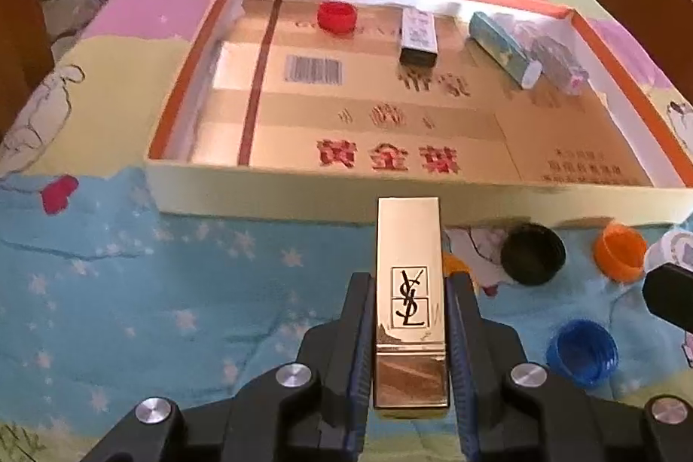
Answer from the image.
how wide would u say the black cap at column 532, row 250 is
I need it in cm.
3.0 centimeters

Can you estimate how far the black cap at column 532, row 250 is from the shallow orange-rimmed box at column 206, row 165 in cm?
15.0 centimeters

Give me the range from the camera to the red cap at column 335, row 15. I need it in cm.
34.1 centimeters

camera to the blue cap at column 582, row 352 distance pls
I need it in cm.
18.3 centimeters

Depth check: which is nearer the camera, the shallow orange-rimmed box at column 206, row 165 or the black cap at column 532, row 250?
The shallow orange-rimmed box

